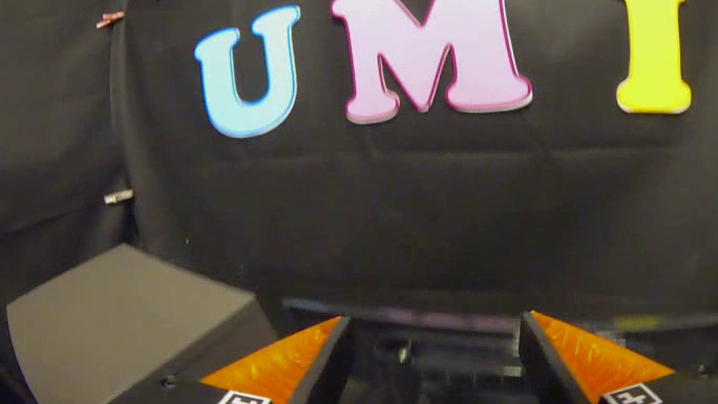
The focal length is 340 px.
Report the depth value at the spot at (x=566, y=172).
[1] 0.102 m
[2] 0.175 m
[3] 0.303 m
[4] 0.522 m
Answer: [4] 0.522 m
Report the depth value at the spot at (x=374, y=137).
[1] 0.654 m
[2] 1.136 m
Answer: [1] 0.654 m
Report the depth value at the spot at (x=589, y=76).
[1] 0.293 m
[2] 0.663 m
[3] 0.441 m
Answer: [3] 0.441 m
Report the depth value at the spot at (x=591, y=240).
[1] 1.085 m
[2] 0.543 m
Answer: [2] 0.543 m
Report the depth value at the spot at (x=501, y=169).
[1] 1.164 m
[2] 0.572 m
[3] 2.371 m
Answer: [2] 0.572 m
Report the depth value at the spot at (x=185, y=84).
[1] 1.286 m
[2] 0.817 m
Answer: [2] 0.817 m
